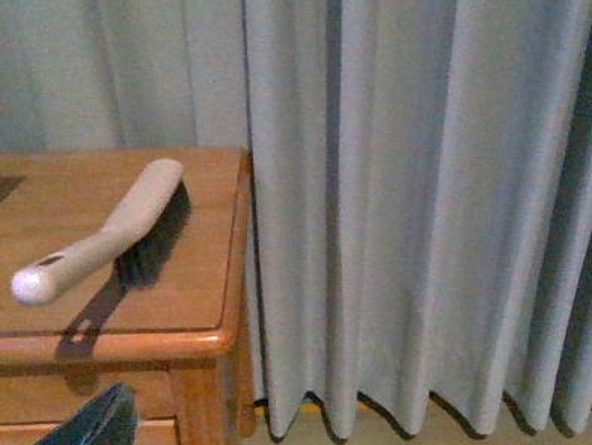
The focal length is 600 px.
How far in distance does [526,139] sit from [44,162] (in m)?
0.61

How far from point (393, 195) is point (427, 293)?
0.483 ft

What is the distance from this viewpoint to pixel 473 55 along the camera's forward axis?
2.336ft

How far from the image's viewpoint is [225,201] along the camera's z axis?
632 mm

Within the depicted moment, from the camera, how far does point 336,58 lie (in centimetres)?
71.7

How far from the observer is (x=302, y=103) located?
2.524 feet

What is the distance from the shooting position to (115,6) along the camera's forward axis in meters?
0.75

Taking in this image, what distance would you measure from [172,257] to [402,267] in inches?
17.90

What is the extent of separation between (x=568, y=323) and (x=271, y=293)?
48.4 cm

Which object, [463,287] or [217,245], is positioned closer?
[217,245]

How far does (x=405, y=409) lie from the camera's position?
3.113 ft

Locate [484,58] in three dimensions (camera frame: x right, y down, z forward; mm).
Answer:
(227, -197, 727)

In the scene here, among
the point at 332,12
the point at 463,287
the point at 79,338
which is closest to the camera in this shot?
the point at 79,338

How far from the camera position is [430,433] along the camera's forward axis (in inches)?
38.24

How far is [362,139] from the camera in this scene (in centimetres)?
72.7

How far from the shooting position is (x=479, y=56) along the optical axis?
71.9 centimetres

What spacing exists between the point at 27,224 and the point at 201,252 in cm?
18.7

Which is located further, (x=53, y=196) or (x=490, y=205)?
(x=490, y=205)

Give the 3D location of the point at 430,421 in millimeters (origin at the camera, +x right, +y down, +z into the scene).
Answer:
(230, 341, 995)

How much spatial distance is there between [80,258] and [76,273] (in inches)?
0.55

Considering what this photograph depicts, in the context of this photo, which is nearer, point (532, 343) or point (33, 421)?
point (33, 421)

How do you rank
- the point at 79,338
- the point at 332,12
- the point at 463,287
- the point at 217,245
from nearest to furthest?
the point at 79,338, the point at 217,245, the point at 332,12, the point at 463,287

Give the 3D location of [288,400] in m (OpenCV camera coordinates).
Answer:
(-0.012, 0.289, 0.959)
